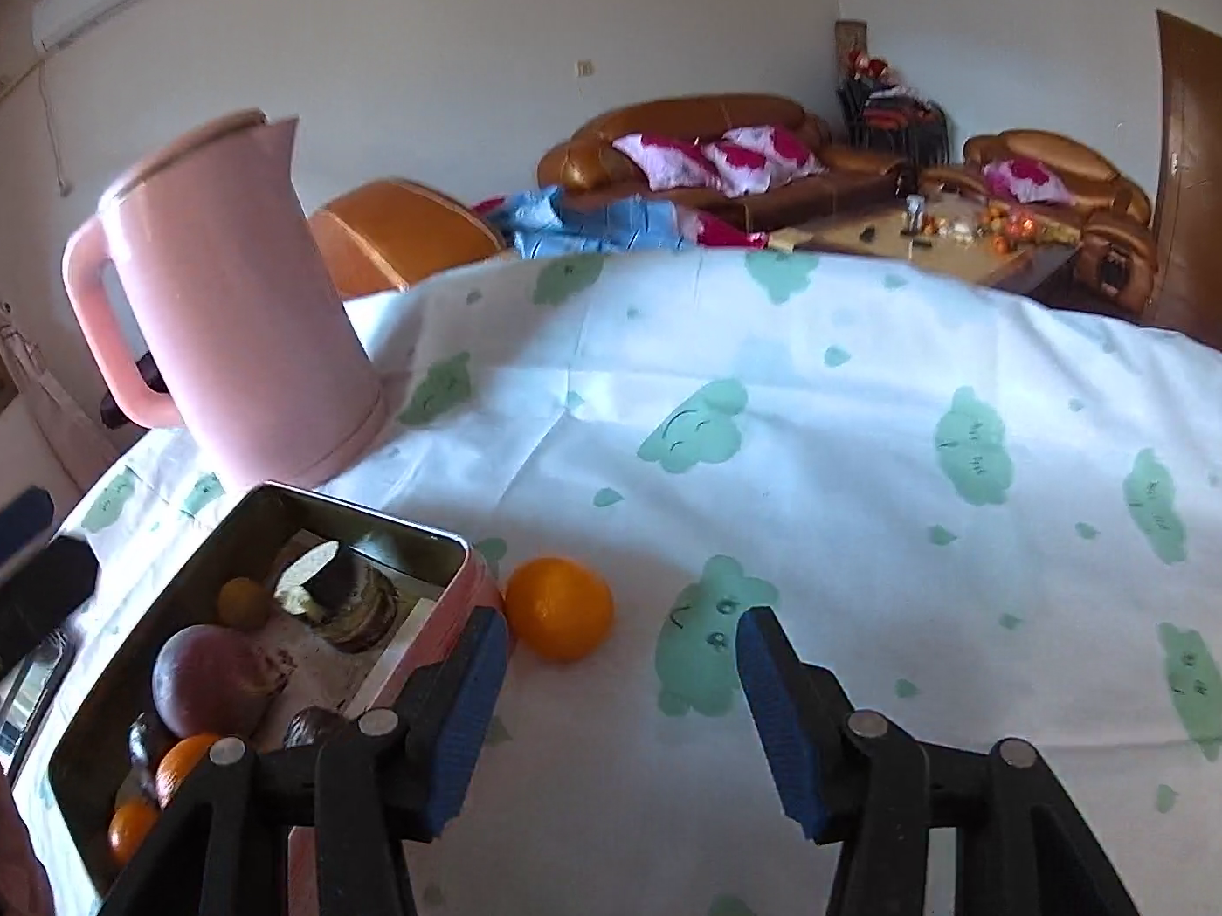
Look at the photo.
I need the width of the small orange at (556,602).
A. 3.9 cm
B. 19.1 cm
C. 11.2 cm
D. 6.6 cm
A
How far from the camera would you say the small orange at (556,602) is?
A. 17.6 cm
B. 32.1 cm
A
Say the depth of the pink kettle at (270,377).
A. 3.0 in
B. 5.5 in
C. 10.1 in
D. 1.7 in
C
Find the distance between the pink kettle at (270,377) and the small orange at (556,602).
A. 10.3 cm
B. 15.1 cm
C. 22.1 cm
C
